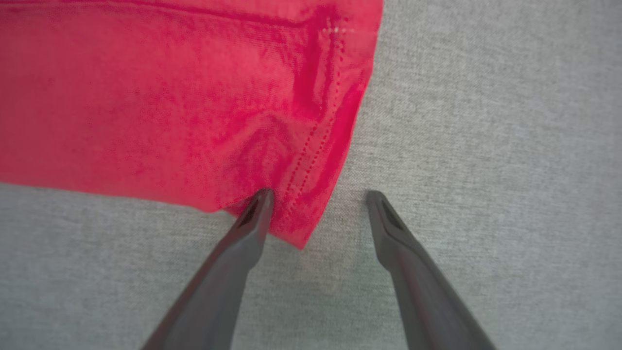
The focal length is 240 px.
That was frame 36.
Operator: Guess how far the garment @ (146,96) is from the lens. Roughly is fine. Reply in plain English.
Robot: The depth is 95 millimetres.
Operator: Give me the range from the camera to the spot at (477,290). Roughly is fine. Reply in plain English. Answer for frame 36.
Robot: Estimated at 111 millimetres.
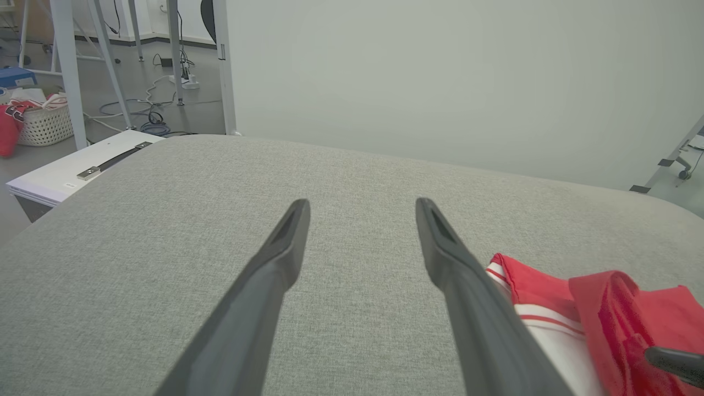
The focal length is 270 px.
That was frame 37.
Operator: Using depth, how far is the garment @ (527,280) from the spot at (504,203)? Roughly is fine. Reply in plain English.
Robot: That's roughly 171 millimetres.
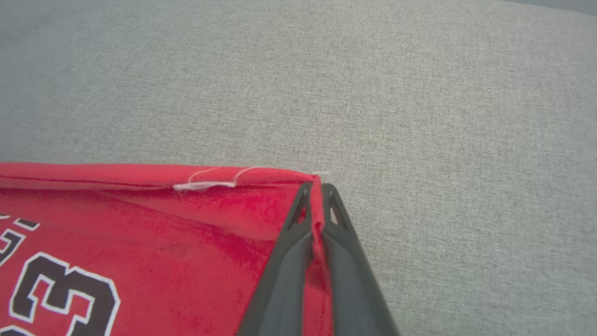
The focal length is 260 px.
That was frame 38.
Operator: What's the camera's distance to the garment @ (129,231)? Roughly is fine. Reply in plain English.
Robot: It's roughly 171 millimetres from the lens.
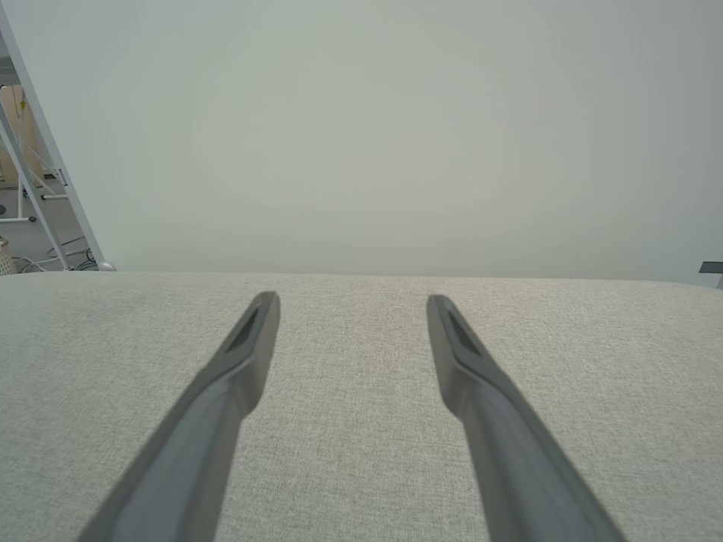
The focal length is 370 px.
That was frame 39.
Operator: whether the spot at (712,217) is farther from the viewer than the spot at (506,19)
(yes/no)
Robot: yes
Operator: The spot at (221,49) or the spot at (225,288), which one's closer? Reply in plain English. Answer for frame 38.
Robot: The spot at (225,288) is the nearer one.
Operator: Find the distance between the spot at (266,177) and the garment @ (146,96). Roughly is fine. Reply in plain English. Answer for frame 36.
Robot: Around 58 millimetres, point to point.
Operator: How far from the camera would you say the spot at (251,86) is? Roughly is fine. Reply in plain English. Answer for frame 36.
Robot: I'd estimate 96 millimetres.
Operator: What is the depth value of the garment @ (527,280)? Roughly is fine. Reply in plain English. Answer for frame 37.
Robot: Approximately 237 millimetres.
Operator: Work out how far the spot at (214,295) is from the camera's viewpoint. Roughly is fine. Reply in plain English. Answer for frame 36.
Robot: I'd estimate 60 millimetres.
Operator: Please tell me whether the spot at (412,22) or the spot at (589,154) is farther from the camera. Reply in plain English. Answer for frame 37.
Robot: Looks like the spot at (589,154).
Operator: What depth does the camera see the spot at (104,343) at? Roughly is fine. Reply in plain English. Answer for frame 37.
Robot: Depth: 179 millimetres.
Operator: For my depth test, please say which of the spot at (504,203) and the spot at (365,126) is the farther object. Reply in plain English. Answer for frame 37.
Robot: Farther: the spot at (365,126)
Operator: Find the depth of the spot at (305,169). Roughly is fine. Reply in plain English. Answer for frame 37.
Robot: 388 millimetres, roughly.
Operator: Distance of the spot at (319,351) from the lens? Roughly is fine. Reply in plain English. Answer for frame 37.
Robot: Roughly 195 millimetres from the viewpoint.
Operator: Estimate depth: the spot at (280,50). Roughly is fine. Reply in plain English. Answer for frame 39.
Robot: I'd estimate 527 millimetres.
